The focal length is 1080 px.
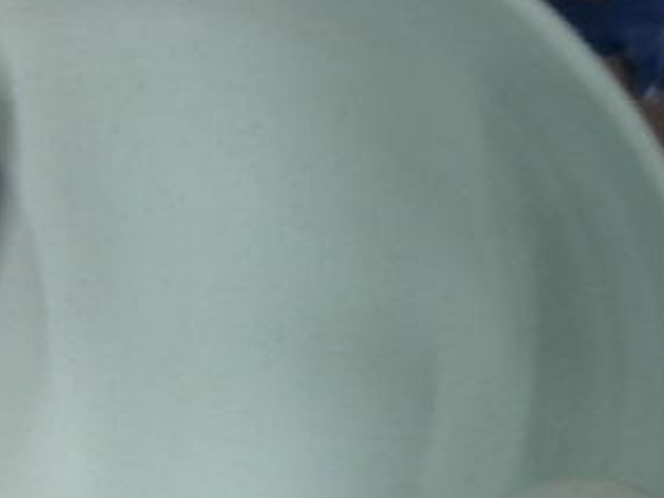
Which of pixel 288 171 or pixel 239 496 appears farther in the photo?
pixel 239 496

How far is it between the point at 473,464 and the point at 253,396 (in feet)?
0.143

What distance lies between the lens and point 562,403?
0.192 meters

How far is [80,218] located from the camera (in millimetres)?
198

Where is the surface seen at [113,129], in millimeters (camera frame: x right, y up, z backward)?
(-36, 20, -190)

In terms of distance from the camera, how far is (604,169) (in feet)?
0.538

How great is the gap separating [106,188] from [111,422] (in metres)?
0.048

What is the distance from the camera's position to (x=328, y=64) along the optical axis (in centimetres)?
17.8

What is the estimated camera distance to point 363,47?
6.88 inches

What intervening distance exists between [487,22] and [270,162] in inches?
1.88

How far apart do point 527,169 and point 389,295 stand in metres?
0.036

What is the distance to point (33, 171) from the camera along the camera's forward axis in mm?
196

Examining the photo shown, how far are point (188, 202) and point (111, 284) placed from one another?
0.023 m

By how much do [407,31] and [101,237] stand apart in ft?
0.222

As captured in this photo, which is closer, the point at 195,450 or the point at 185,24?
the point at 185,24

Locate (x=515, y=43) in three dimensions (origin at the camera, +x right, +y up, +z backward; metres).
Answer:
(0.027, 0.030, -0.158)

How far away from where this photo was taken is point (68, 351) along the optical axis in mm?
210

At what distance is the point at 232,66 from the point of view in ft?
0.595

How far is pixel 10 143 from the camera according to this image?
19.4 cm

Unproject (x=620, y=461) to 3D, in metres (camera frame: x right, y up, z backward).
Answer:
(0.051, -0.038, -0.187)
